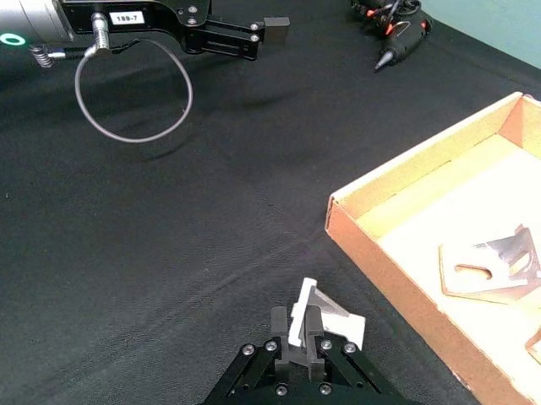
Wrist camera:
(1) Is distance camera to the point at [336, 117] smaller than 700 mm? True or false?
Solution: true
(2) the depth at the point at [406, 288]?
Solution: Somewhere near 184 mm.
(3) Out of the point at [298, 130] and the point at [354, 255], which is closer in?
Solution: the point at [354, 255]
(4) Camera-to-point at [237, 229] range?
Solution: The point at [237, 229] sits about 242 mm away.
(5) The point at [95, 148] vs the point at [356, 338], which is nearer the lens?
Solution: The point at [356, 338] is closest.
